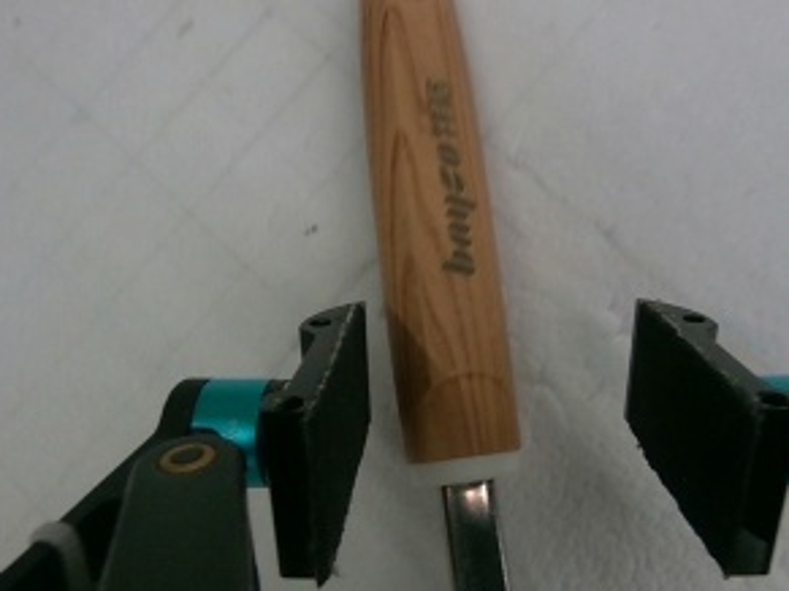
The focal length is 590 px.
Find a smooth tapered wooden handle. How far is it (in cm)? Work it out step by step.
Location: (424, 155)
Edge pixels: (377, 234), (490, 220)
Size in pixels = √((490 − 377)² + (234 − 220)²) = 114 px
Physical size ≈ 2.1 cm
Distance from the camera = focal length × physical size / size in pixels = 590 × 2.1 / 114 = 10.9 cm
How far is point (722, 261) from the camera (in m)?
0.112
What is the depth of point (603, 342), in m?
0.113
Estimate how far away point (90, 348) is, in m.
0.126
